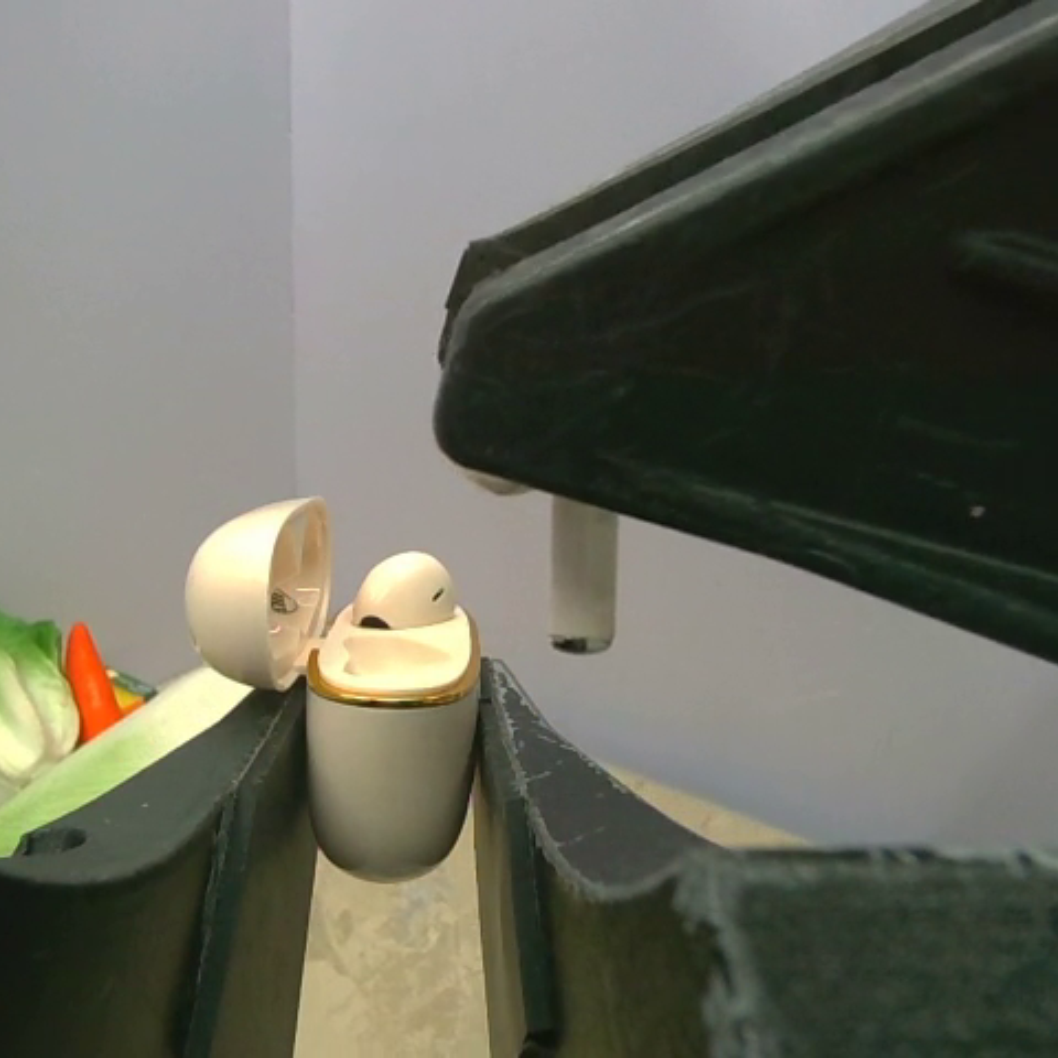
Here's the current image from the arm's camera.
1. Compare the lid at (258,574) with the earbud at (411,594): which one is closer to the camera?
The lid is nearer the lens.
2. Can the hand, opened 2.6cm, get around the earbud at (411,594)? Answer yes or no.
Yes.
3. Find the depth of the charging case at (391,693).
Close to 0.11m.
